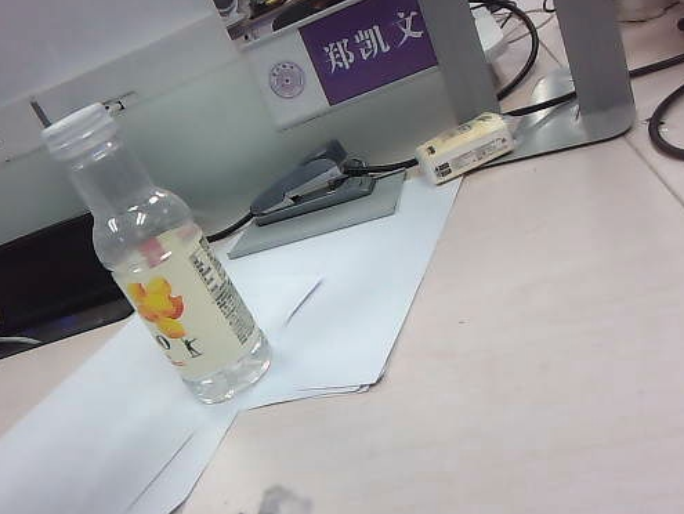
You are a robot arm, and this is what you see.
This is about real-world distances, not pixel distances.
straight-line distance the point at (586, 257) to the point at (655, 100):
24cm
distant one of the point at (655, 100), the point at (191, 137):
The point at (191, 137)
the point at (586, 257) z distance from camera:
40cm
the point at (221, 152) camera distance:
68cm
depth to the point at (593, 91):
57cm
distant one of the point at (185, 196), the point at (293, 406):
The point at (185, 196)
